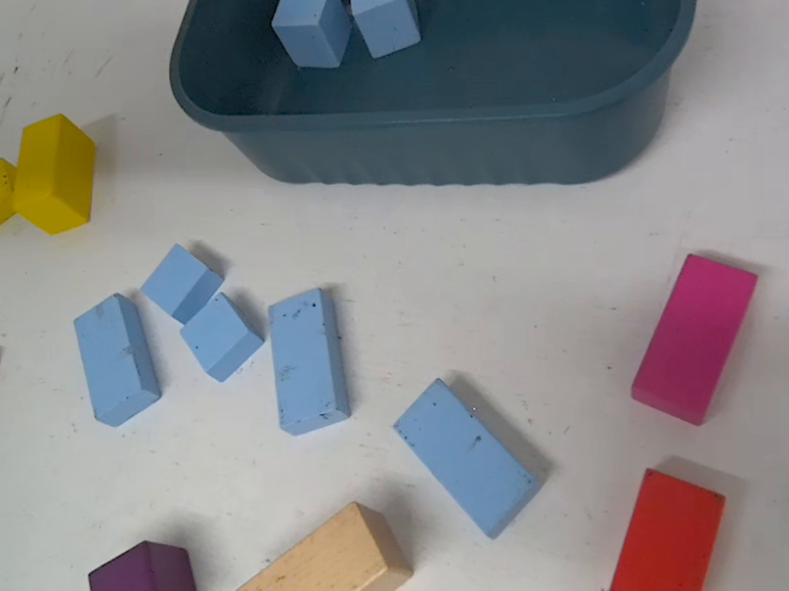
Which side of the plain wooden block at (x=341, y=569), right or left from the camera's view, is nearer to the magenta block at (x=706, y=306) for a hand to reach in?
=> right
Wiping the photo from its left edge toward its right edge, which gets reached sooner, the plain wooden block at (x=341, y=569) or the magenta block at (x=706, y=306)?
=> the plain wooden block
